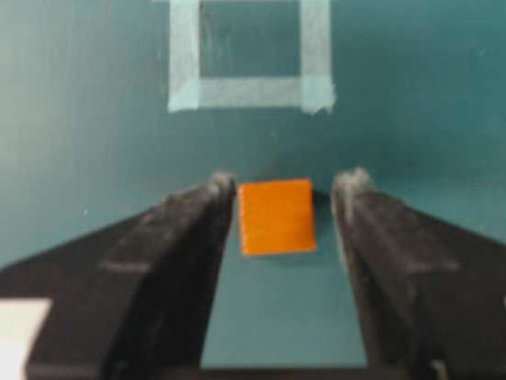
What's the minimum gripper opening that fits around the block at pixel (x=276, y=215) in mm?
Around 24 mm across.
Distance of the block at pixel (x=276, y=215) from the lens in mm?
That's 198 mm.
what is distance of the tape square at pixel (x=245, y=37) to the camera
Report lengths in mm.
About 243 mm.
